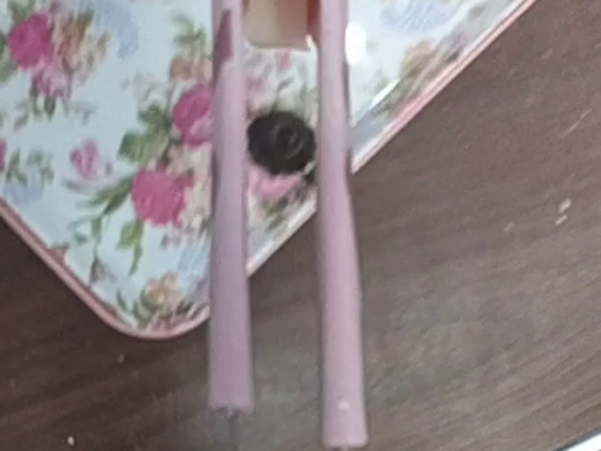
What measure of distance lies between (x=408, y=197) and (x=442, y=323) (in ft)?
0.20

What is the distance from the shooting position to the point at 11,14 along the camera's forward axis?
0.755 ft

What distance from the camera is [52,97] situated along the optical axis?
0.771ft

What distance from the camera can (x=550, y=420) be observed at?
0.27m

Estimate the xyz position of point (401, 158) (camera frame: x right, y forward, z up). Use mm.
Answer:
(45, 254, 30)

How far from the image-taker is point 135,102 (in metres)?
0.24

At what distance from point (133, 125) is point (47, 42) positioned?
5.6 cm

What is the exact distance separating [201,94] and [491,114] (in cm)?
13.0

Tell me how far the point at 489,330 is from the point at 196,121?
165 millimetres

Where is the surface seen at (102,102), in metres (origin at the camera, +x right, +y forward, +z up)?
(-0.084, 0.237, 0.054)

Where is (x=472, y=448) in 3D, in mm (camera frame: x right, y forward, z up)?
(88, 270, -111)

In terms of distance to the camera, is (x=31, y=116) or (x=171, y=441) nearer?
(x=31, y=116)

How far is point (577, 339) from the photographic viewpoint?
269 millimetres

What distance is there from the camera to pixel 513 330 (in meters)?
0.27

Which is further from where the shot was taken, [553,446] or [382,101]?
[553,446]

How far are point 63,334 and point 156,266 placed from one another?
0.06 meters

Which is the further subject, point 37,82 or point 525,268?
point 525,268

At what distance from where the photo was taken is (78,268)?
0.751 feet

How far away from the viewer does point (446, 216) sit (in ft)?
0.85

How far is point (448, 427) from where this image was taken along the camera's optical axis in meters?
0.27

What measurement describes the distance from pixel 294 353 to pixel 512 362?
0.11m
